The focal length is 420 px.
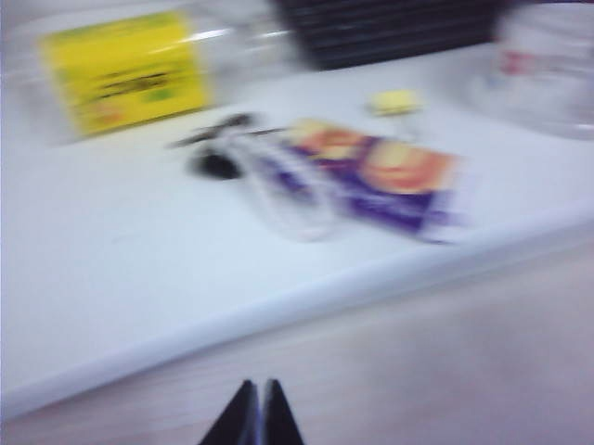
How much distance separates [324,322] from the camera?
9.28 inches

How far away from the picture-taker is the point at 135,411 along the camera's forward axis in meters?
0.206

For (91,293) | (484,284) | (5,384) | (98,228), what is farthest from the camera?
(484,284)

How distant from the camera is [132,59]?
0.252 m

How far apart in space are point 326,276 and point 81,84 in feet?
0.607

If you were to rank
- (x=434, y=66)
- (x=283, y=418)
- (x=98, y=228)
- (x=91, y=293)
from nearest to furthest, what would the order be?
(x=283, y=418) → (x=91, y=293) → (x=98, y=228) → (x=434, y=66)

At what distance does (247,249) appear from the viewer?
198 mm

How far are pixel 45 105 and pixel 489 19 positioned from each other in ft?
1.107

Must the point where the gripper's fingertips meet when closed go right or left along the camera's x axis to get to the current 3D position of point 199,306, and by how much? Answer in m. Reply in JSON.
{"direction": "left", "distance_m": 0.035}

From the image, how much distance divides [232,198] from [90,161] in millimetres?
100

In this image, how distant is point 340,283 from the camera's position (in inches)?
7.29

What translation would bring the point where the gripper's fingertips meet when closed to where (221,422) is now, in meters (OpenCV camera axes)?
(-0.007, 0.000, -0.014)

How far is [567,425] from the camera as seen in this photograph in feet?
0.626

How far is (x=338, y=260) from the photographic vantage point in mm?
191

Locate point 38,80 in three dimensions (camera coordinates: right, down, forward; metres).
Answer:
(-0.152, -0.082, 0.241)

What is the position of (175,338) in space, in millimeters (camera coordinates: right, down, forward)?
(-52, 46, 169)

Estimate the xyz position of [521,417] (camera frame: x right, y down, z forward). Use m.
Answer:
(0.100, 0.090, 0.195)

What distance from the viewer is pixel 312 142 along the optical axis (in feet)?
0.808

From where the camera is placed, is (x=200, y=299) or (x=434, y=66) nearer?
(x=200, y=299)

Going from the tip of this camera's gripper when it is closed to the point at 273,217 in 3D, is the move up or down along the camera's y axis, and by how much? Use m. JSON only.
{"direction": "up", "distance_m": 0.041}

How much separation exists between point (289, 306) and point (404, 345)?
0.258ft

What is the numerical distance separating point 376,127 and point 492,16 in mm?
176

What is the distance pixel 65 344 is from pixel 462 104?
0.266m

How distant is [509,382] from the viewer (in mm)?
207

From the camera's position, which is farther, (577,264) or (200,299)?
(577,264)

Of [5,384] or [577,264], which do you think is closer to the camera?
[5,384]

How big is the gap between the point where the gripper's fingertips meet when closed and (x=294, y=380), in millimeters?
125
